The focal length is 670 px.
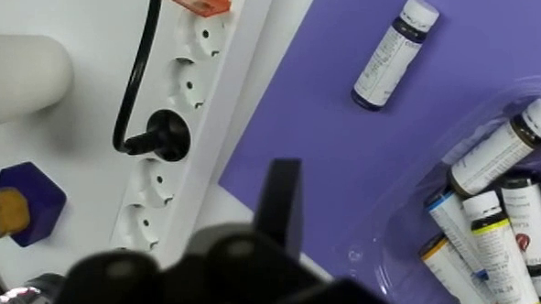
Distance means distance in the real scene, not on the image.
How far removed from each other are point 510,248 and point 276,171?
29.7 cm

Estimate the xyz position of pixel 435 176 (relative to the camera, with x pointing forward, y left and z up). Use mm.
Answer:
(444, -111, -17)

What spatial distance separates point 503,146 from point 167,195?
0.261m

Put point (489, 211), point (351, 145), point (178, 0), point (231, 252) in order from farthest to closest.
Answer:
1. point (351, 145)
2. point (178, 0)
3. point (489, 211)
4. point (231, 252)

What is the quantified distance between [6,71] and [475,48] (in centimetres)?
34.8

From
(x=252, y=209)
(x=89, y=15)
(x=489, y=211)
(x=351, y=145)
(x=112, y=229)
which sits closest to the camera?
(x=489, y=211)

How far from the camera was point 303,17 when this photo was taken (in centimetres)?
47.6

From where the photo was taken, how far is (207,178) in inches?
21.48

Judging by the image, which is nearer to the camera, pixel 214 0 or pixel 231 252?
pixel 231 252

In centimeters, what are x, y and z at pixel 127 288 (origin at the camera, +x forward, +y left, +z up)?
(10.8, 2.1, -2.1)

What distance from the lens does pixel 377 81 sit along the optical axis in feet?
1.415

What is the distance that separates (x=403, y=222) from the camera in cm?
47.0

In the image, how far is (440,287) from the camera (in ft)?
1.525

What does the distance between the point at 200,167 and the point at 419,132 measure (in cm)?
17.5

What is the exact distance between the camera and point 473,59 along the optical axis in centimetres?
41.8

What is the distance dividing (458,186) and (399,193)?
0.185 feet

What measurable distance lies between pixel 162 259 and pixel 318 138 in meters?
0.162

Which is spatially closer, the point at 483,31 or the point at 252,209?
the point at 483,31

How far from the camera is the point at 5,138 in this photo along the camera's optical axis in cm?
66.3

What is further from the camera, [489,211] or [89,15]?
[89,15]

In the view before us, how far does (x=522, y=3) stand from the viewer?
1.294 ft

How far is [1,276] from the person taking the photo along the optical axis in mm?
713

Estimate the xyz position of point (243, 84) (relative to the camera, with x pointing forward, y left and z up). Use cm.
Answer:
(51.4, 2.0, 5.1)
